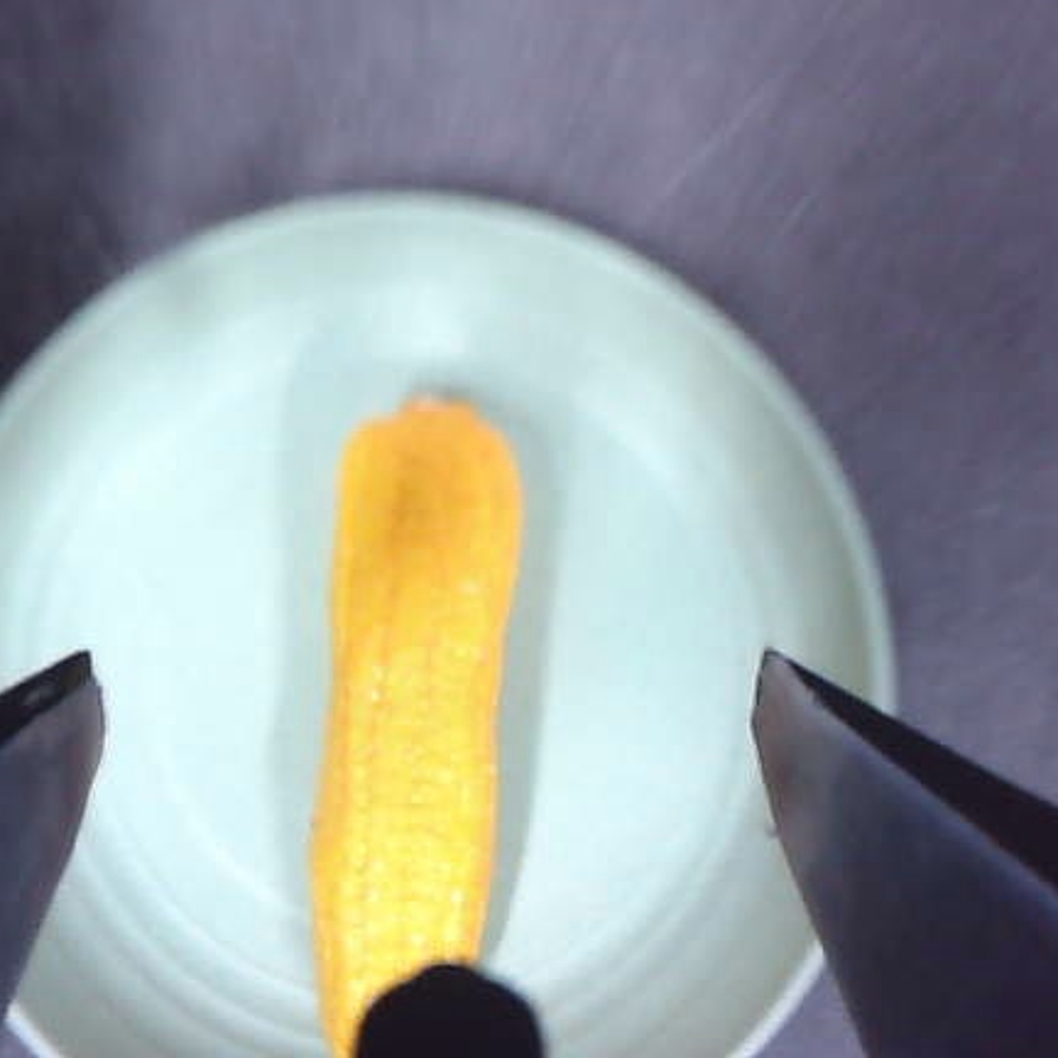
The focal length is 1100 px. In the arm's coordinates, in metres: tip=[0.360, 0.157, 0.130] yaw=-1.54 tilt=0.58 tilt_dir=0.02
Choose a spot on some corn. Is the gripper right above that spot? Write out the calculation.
Corn: pixel (417, 716)
Where the gripper would land: (423, 689)
Gap right in the picture ≈ -0.001 m
Gap up in the picture ≈ -0.005 m
Picture right, in the arm's axes = (cos(yaw), sin(yaw)) = (cos(-1.54), sin(-1.54)) = (0.031, -1.000)
Picture up, in the arm's axes = (-sin(yaw), cos(yaw)) = (1.000, 0.031)
Move = gap right × picture right + gap up × picture up = -0.001 × (0.031, -1.000) + (-0.005) × (1.000, 0.031) = (-0.005, 0.001) m
Target = tip + move = (0.360, 0.157) + (-0.005, 0.001) = (0.355, 0.158) m
Distance to move = √((-0.005)² + 0.001²) = 0.005 m
Lined up (within 0.02 m)? 0.005 < 0.02, so yes
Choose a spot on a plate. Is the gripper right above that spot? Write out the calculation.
Plate: pixel (706, 520)
Where the gripper would land: (423, 689)
Gap right in the picture ≈ 0.062 m
Gap up in the picture ≈ 0.038 m
Picture right, in the arm's axes = (cos(yaw), sin(yaw)) = (cos(-1.54), sin(-1.54)) = (0.031, -1.000)
Picture up, in the arm's axes = (-sin(yaw), cos(yaw)) = (1.000, 0.031)
Move = gap right × picture right + gap up × picture up = 0.062 × (0.031, -1.000) + 0.038 × (1.000, 0.031) = (0.040, -0.061) m
Target = tip + move = (0.360, 0.157) + (0.040, -0.061) = (0.400, 0.096) m
Distance to move = √(0.040² + (-0.061)²) = 0.073 m
Lined up (within 0.02 m)? 0.073 ≥ 0.02, so no
